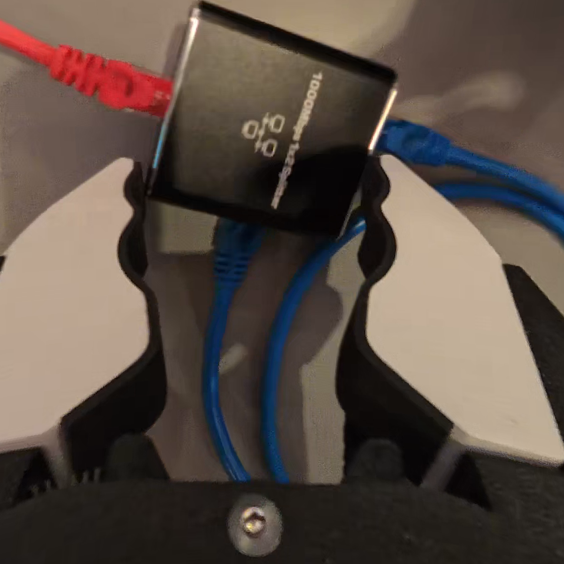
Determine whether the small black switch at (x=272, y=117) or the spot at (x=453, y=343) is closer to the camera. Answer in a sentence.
The nearer to the camera, of the small black switch at (x=272, y=117) and the spot at (x=453, y=343), is the spot at (x=453, y=343).

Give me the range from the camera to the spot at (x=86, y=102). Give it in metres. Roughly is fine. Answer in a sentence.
Looking through the camera, the spot at (x=86, y=102) is about 0.14m away.

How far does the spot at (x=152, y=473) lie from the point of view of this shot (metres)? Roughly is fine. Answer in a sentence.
In camera coordinates, the spot at (x=152, y=473) has a depth of 0.06m.

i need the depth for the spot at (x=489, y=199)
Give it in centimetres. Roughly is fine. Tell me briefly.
The spot at (x=489, y=199) is at a depth of 17cm.

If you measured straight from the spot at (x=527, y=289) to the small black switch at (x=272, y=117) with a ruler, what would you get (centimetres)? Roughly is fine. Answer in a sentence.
A straight line from the spot at (x=527, y=289) to the small black switch at (x=272, y=117) would be 7cm long.

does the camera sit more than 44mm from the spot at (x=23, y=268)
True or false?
true

